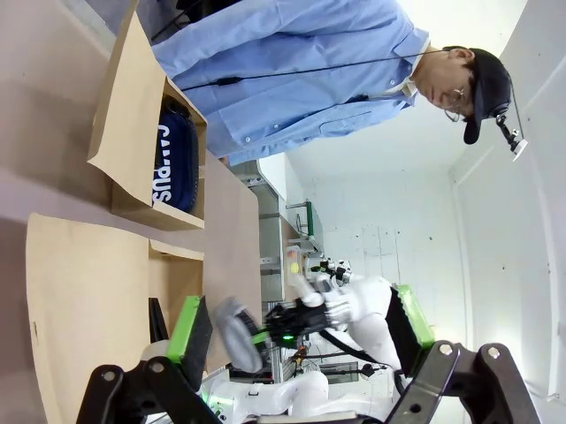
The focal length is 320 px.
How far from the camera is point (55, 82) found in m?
0.345

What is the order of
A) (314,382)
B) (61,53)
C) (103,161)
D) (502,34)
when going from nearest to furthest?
(103,161), (61,53), (314,382), (502,34)

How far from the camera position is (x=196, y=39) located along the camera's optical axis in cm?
56.7

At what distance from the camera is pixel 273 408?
915 mm

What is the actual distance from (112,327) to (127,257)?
0.094 m

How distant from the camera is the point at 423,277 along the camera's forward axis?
327.4cm

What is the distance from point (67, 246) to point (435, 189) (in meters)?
3.859

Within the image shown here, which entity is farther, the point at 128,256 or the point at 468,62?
the point at 468,62

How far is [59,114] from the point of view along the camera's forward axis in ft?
1.179

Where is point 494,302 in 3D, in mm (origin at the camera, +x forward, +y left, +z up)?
(2596, -2084, -846)

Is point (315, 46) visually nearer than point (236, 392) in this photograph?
Yes

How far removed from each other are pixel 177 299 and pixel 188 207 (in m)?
0.190

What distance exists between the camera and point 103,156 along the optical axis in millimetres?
276

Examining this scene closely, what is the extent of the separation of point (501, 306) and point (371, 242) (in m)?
1.591

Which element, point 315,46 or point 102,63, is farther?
point 315,46

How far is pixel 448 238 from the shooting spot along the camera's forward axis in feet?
10.982

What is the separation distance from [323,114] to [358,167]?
2975mm

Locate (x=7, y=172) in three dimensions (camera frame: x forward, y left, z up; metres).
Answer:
(0.275, 0.326, 0.052)

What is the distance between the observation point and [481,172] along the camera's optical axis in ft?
9.297

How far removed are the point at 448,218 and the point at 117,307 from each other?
3.736 m

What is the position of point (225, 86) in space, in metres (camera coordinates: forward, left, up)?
(0.703, 0.136, 0.307)

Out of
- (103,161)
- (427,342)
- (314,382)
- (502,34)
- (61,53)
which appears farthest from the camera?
(502,34)

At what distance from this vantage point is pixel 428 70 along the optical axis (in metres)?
0.634
